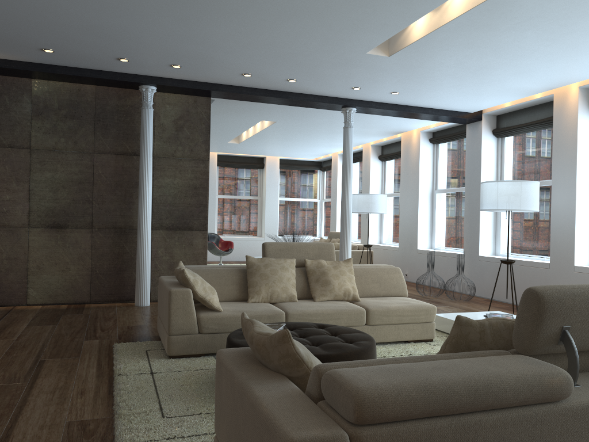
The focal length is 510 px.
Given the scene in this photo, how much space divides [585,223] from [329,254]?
12.2ft

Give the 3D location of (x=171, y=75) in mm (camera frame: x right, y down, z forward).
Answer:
(-1586, -1867, 6557)

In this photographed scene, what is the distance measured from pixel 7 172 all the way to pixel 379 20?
4898mm

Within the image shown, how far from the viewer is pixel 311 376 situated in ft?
5.61

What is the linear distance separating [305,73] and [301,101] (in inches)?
41.5

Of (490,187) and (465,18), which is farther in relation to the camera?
(490,187)

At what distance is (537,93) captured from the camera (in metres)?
7.00

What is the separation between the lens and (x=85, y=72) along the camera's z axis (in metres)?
6.33

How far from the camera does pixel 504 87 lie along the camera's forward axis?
266 inches

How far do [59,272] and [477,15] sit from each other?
5.70 metres

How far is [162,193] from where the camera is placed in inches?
278

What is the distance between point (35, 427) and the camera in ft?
9.14

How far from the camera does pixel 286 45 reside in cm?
532

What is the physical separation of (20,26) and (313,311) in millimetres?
3943

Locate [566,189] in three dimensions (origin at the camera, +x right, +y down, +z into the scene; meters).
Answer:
(3.61, -0.42, 6.78)

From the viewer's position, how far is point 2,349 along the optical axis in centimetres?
438

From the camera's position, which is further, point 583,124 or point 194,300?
point 583,124

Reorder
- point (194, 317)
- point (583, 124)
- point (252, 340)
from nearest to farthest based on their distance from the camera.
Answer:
1. point (252, 340)
2. point (194, 317)
3. point (583, 124)

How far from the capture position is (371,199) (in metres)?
9.75

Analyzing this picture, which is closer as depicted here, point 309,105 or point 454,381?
point 454,381

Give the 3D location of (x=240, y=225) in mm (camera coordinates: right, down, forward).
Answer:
(-1553, 141, 14730)

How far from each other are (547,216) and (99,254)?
6372 millimetres

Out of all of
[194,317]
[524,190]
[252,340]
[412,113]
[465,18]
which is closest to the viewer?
[252,340]
